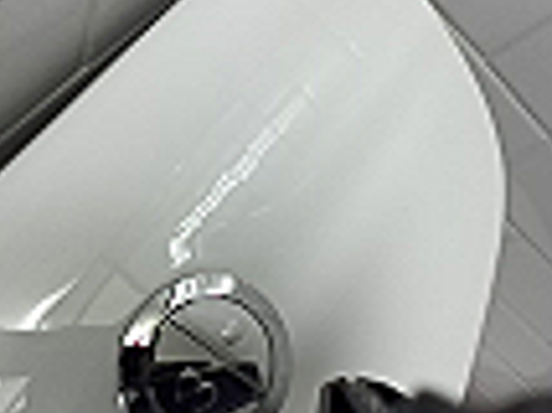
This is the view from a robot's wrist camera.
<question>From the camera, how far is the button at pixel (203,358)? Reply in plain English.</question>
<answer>Measured from the camera, the button at pixel (203,358) is 165 mm away.</answer>
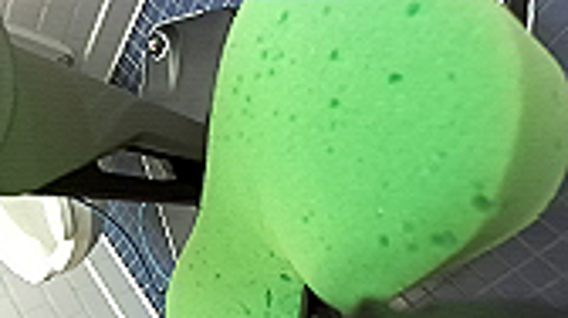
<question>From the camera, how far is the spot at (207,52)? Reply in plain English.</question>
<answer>Measured from the camera, the spot at (207,52) is 549 mm away.</answer>
